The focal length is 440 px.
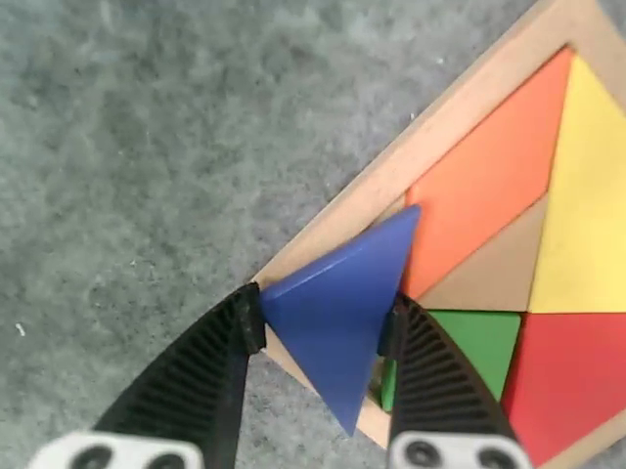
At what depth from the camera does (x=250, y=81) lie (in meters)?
0.112

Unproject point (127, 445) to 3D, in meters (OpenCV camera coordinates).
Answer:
(-0.032, 0.035, 0.073)

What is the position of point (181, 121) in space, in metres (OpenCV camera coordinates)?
(-0.037, -0.030, 0.116)

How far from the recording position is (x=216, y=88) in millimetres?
113

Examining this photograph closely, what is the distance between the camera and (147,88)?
11.3 cm

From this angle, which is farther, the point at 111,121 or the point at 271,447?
the point at 271,447

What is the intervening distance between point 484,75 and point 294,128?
4.8cm

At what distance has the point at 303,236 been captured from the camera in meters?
0.120

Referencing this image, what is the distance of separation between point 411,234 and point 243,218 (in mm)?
47

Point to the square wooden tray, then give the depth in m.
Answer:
[469,109], 0.108 m

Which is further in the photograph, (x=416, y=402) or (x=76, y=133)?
(x=76, y=133)

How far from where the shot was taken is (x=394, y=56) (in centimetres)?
11.0

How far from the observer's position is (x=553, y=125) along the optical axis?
108 millimetres

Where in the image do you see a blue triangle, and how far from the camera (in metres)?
(337, 293), 0.114 metres

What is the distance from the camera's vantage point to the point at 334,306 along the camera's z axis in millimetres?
115

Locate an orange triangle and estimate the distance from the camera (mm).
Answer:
(489, 166), 111 mm

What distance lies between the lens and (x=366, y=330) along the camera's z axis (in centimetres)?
11.8

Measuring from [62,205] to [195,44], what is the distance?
0.190 ft

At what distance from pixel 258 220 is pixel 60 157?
5.5 centimetres
